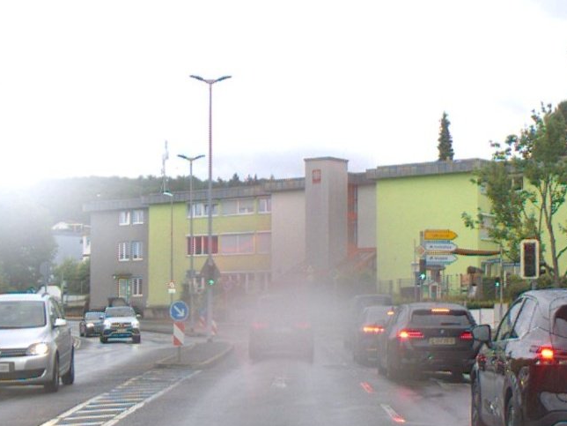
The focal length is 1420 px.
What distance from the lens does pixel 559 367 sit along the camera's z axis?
11.6 metres

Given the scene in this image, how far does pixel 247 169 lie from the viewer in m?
32.3

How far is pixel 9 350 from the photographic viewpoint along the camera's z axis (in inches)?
896

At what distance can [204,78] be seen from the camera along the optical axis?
189 ft

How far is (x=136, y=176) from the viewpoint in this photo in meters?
32.2
